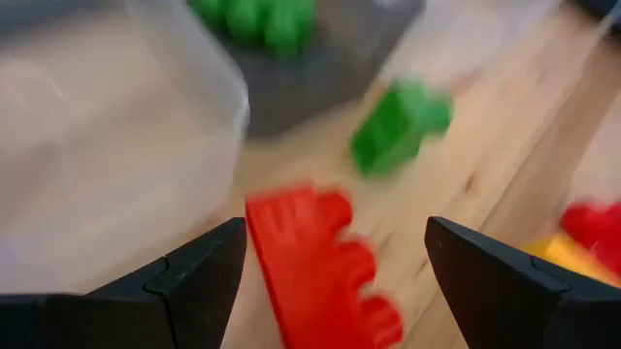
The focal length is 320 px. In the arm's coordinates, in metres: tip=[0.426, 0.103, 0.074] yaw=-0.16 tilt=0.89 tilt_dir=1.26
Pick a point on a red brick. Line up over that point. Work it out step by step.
Red brick: at (320, 267)
Going straight down, the gripper lands at: (315, 269)
Offset right in the picture ≈ 0.003 m
Offset up in the picture ≈ 0.001 m
Picture right, in the arm's axes = (cos(yaw), sin(yaw)) = (cos(-0.16), sin(-0.16)) = (0.987, -0.159)
Picture up, in the arm's axes = (-sin(yaw), cos(yaw)) = (0.159, 0.987)
Move = offset right × picture right + offset up × picture up = 0.003 × (0.987, -0.159) + 0.001 × (0.159, 0.987) = (0.003, 0.001) m
Target = tip + move = (0.426, 0.103) + (0.003, 0.001) = (0.429, 0.104) m
Length of the move = √(0.003² + 0.001²) = 0.003 m
Already lined up (within 0.02 m)? 0.003 < 0.02, so yes
